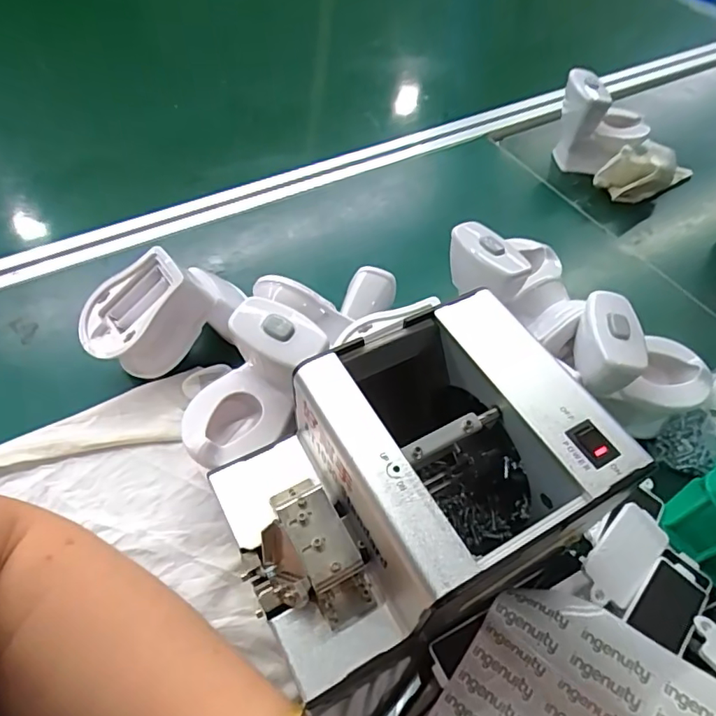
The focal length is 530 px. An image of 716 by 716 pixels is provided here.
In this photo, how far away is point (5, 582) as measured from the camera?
0.228 metres

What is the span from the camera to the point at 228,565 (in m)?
0.341

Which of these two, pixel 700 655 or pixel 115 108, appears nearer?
pixel 700 655

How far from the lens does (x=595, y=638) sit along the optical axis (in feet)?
0.943

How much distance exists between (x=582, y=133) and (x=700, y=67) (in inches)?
14.30

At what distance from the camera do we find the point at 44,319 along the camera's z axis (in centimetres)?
45.5

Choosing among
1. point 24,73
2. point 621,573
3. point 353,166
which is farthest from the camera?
point 24,73

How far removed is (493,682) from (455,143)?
56.9 cm

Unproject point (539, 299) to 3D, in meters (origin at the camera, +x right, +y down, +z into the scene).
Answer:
(0.143, -0.046, 0.419)

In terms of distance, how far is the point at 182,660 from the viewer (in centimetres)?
23.0

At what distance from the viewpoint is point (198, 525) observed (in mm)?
357

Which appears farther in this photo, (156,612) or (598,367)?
(598,367)

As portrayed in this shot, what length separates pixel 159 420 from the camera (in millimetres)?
396

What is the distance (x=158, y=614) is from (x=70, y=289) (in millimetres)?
334

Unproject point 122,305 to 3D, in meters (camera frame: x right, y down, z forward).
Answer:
(-0.172, -0.038, 0.388)

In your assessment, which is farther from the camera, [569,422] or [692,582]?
[692,582]

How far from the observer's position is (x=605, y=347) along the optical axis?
351 mm

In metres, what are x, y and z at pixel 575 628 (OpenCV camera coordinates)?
(0.119, 0.148, 0.290)

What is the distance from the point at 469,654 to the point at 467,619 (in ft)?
0.058

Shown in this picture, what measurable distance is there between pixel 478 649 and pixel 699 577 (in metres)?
0.146

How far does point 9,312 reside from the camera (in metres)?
0.451

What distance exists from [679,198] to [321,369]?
45.32 inches

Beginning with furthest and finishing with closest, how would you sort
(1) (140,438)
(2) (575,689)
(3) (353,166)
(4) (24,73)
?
(4) (24,73)
(3) (353,166)
(1) (140,438)
(2) (575,689)
